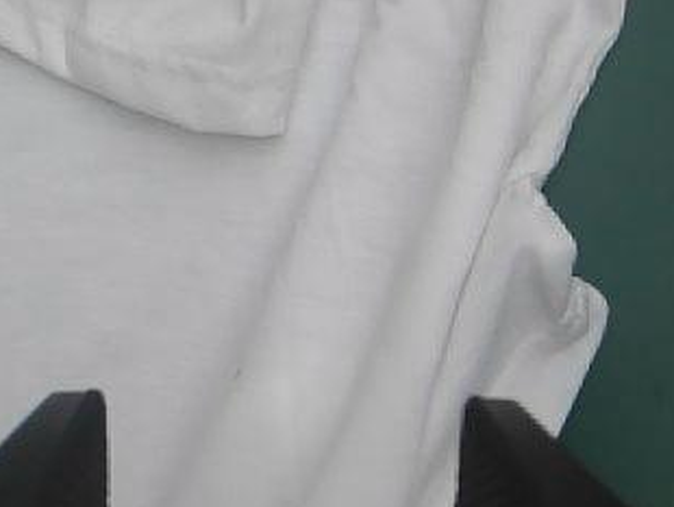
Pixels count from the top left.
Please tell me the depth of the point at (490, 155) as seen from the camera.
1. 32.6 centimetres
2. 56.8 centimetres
1

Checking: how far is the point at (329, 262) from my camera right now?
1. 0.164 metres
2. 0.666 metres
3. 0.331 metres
3

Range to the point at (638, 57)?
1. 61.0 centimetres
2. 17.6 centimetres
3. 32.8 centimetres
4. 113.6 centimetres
3

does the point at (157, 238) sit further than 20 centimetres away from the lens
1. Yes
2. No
1

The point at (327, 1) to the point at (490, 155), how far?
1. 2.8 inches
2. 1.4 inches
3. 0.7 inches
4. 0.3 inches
1

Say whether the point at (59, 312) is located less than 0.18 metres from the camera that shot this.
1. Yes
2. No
2

